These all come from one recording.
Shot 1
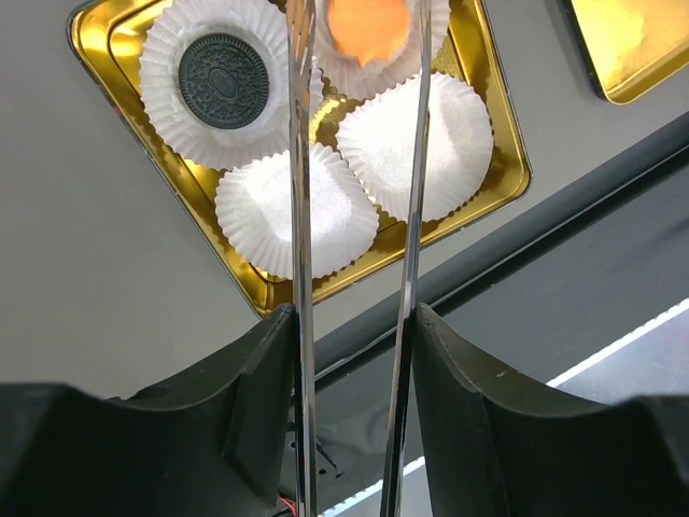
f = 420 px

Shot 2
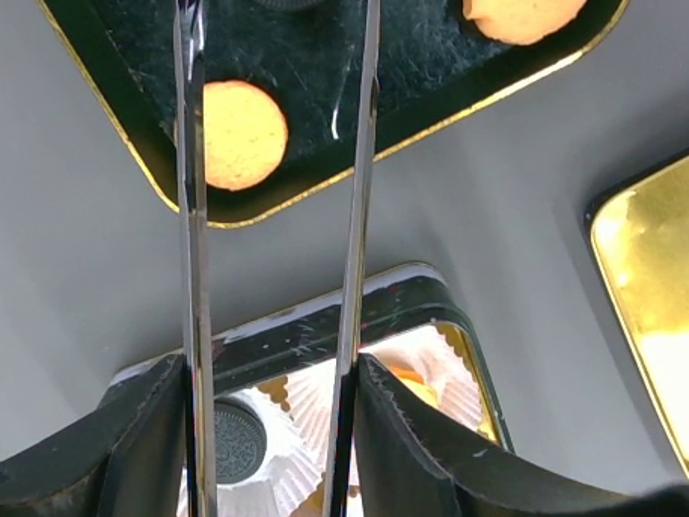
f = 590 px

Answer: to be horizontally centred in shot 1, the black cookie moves right.
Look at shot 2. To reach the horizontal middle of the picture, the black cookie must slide right.
